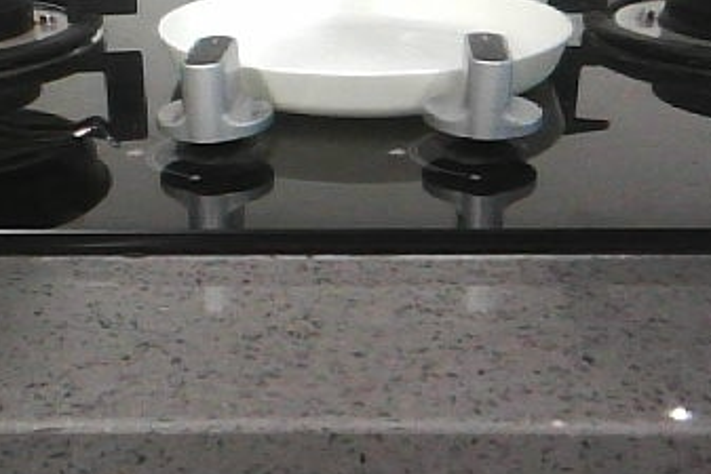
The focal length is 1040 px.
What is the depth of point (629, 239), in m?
0.308
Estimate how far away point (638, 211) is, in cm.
85.0
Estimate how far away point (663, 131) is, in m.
0.828
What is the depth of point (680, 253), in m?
0.309
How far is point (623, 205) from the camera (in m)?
0.848
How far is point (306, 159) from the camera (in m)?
0.403
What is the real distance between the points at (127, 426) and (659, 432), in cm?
11.9
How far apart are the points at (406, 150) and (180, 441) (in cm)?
19.5
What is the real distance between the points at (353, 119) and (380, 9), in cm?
17.1
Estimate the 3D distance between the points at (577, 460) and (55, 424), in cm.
11.8
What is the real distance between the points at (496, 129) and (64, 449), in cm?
18.3
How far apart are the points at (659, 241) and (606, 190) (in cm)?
55.1
